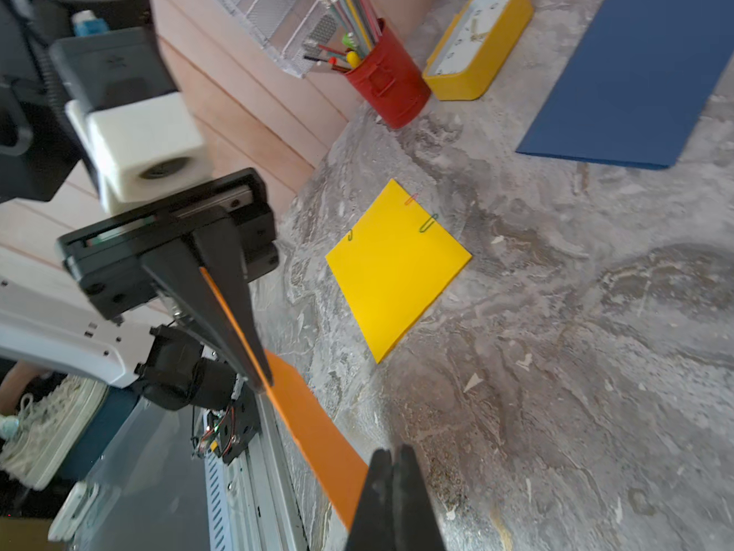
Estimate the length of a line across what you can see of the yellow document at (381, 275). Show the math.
Real size ≈ 15.2 cm
Edges: (352, 310), (433, 216)
Apparent size = √((433 - 352)² + (310 - 216)²) = 124 px
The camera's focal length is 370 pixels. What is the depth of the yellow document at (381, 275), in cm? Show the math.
Depth = focal length × real size / apparent size = 370 × 15.2 / 124 = 45.4 cm
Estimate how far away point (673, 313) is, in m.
0.252
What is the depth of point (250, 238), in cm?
22.0
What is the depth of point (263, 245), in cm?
23.1
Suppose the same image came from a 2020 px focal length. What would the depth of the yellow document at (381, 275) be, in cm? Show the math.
Depth = focal length × real size / apparent size = 2020 × 15.2 / 124 = 247.6 cm
